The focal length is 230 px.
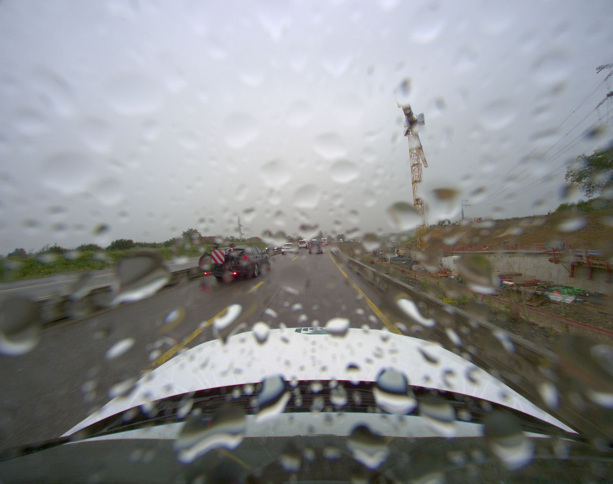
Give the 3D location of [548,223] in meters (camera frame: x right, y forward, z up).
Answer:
(44.83, 43.24, 3.10)

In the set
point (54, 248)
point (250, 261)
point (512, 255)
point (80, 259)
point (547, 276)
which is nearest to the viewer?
point (250, 261)

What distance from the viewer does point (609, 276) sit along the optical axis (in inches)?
988

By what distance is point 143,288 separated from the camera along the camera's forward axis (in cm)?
730

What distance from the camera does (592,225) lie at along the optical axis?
34.4 metres

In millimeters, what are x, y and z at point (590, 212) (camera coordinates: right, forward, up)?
(45504, 37271, 4461)

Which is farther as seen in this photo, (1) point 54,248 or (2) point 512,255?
(1) point 54,248

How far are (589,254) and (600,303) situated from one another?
12.2m

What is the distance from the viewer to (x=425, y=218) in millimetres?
51018

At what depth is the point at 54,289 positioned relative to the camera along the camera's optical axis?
9144 mm

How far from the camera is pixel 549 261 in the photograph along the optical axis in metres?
32.6

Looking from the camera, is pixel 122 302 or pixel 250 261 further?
pixel 250 261

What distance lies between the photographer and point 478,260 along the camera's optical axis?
3985 centimetres

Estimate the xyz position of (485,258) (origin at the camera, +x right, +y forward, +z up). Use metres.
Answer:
(35.58, 46.65, -3.58)

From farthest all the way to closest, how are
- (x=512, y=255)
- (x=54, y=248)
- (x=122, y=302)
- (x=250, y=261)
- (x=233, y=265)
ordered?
(x=54, y=248) > (x=512, y=255) > (x=250, y=261) > (x=233, y=265) > (x=122, y=302)

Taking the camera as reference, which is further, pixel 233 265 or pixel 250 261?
pixel 250 261

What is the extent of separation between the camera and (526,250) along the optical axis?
3626 centimetres

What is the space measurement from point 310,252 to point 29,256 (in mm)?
25771

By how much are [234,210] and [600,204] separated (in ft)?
192

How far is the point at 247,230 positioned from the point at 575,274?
41.3m

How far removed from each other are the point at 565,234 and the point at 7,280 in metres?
62.7

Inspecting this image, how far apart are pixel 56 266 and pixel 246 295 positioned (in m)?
20.6

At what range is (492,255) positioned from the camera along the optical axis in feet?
146
